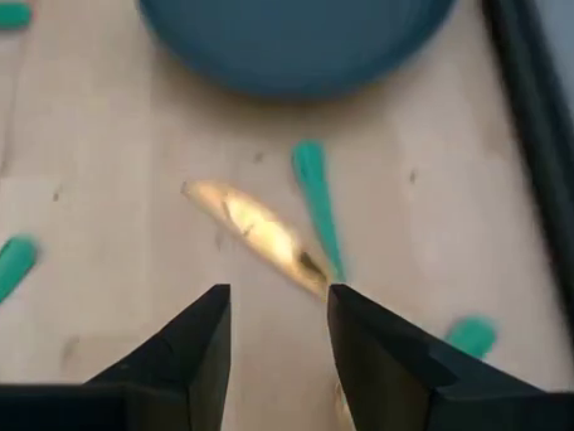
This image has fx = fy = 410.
Compute the distance along the gripper's forward axis from the finger tips to the gold blade seen at x=236, y=209. No need to be exact.
5 inches
quick check: the gold blade seen at x=236, y=209 left or right of the tool tip
Left
